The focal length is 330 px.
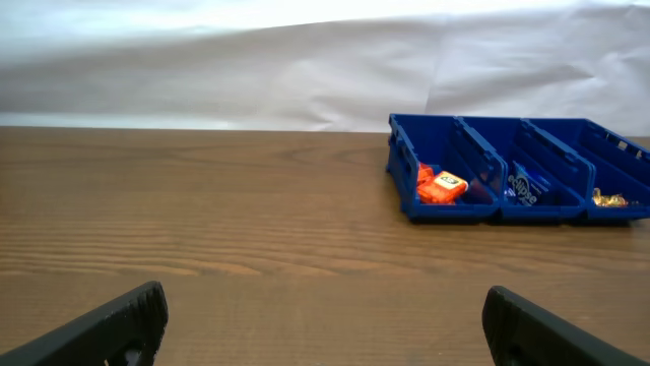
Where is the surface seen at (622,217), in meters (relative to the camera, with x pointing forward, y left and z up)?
(0.377, -0.352, -0.038)

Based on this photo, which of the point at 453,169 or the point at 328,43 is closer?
the point at 453,169

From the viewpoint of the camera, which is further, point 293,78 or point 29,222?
point 293,78

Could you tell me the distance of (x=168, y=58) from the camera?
54.9cm

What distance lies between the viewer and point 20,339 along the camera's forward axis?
26.0 cm

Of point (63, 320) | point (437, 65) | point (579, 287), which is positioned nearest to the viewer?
point (63, 320)

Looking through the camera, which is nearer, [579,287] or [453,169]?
[579,287]

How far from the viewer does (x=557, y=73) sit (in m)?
0.57

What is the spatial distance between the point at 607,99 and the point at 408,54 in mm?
391

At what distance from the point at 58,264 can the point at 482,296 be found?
0.42 meters

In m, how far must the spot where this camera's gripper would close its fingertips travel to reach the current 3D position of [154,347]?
0.05

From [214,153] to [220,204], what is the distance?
0.489 feet

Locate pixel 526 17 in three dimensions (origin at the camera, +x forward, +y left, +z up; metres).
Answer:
(0.519, -0.332, 0.264)

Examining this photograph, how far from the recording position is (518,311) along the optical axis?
0.253ft

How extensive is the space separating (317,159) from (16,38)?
1.726ft

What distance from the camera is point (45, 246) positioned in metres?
0.35

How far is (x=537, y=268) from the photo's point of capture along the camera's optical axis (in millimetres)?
338

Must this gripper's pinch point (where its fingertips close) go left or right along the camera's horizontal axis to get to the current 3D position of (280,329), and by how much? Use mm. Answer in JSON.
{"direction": "left", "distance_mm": 31}

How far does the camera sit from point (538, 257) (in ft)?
1.15

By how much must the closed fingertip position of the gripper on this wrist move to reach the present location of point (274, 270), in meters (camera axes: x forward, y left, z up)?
(0.232, 0.043, -0.051)

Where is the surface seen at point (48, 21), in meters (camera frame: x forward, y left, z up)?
(0.519, 0.429, 0.258)

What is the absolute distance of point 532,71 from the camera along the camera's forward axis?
56.8 cm

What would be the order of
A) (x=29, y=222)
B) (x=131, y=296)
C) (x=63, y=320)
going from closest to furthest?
(x=131, y=296) < (x=63, y=320) < (x=29, y=222)

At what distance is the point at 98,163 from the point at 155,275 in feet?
0.93

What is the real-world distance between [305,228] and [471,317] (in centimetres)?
19.1

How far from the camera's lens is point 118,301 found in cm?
8.3

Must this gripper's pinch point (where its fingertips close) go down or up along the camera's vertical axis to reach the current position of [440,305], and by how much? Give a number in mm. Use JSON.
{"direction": "down", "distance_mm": 74}
